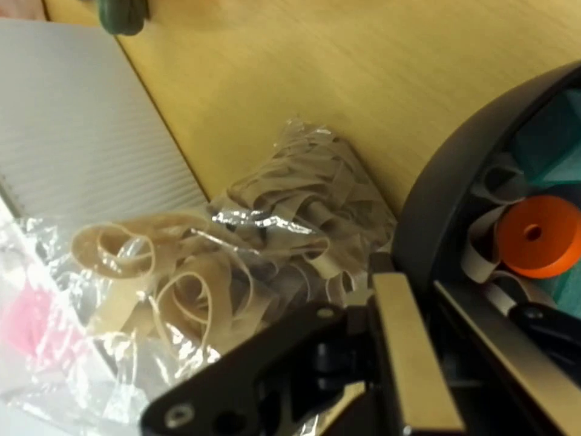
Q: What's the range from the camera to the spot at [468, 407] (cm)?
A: It's roughly 8 centimeters from the lens.
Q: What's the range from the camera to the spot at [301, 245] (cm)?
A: It's roughly 23 centimeters from the lens.
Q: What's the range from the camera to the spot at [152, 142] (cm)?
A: It's roughly 37 centimeters from the lens.
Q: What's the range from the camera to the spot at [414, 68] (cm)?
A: It's roughly 28 centimeters from the lens.
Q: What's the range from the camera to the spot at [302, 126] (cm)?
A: It's roughly 33 centimeters from the lens.
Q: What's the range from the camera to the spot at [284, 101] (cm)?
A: It's roughly 33 centimeters from the lens.
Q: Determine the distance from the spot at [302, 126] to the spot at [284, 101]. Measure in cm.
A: Close to 2 centimeters.
